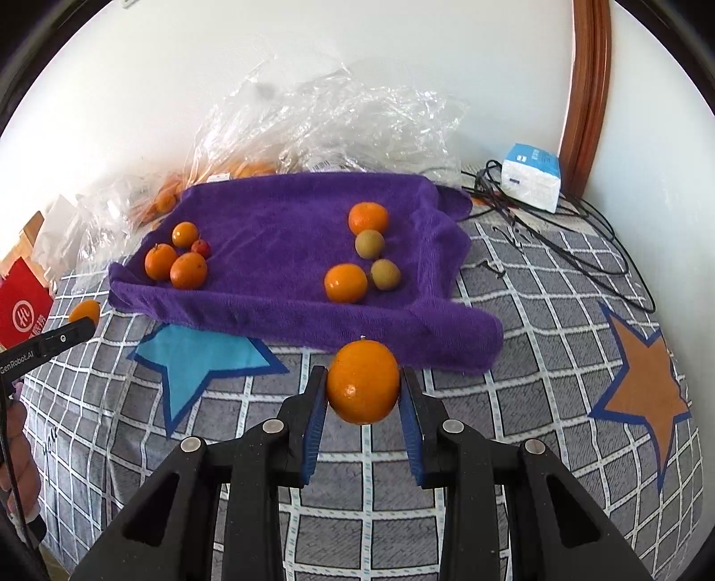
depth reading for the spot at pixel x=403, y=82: 0.332 m.
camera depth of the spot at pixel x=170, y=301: 0.200 m.
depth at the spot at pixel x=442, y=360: 0.176 m.
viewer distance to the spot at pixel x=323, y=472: 0.143 m.
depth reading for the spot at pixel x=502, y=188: 0.334 m.
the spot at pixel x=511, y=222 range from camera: 0.292 m.
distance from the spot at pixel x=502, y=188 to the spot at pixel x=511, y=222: 0.081 m.
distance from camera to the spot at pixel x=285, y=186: 0.322 m.
